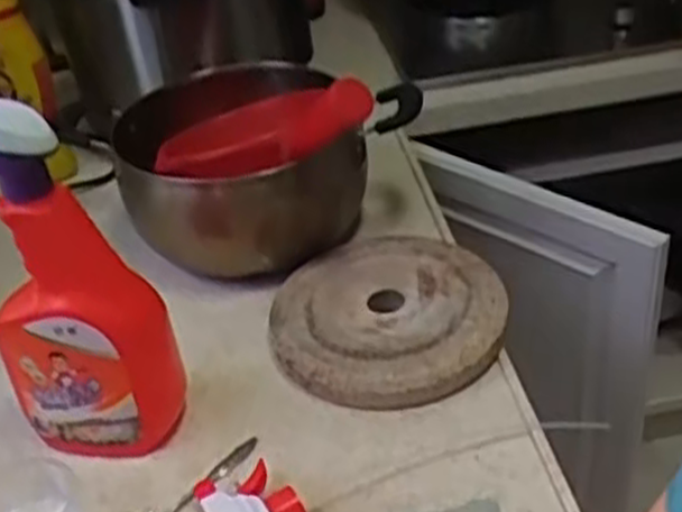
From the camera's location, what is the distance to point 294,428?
0.724 meters

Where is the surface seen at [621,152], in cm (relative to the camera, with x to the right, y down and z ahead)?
(47.2, -17.4, 149.8)

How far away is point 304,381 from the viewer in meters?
0.756

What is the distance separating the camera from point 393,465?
678mm

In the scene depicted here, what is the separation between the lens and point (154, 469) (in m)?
0.702

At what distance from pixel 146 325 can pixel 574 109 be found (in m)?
0.877

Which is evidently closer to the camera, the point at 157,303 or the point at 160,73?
the point at 157,303

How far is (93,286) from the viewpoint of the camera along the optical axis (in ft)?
2.103

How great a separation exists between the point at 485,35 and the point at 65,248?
115.4cm

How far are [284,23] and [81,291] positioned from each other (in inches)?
23.50

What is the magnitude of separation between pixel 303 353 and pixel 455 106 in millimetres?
737

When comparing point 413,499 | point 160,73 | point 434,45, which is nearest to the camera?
point 413,499

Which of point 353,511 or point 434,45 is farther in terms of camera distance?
point 434,45

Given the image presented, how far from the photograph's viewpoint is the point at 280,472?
26.76 inches

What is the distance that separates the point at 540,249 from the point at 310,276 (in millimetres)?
430

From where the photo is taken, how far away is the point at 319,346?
77.1 cm

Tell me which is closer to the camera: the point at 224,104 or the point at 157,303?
the point at 157,303

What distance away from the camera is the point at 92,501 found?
0.683 m

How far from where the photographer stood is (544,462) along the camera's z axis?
67.5cm

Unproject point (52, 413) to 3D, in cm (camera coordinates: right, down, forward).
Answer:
(-22.4, 12.2, 70.4)

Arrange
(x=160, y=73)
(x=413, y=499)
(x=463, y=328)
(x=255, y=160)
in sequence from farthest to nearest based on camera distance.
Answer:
(x=160, y=73) > (x=255, y=160) > (x=463, y=328) > (x=413, y=499)

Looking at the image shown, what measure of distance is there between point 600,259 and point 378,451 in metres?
0.518

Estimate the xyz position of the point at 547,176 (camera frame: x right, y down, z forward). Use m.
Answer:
(0.359, -0.137, 1.550)
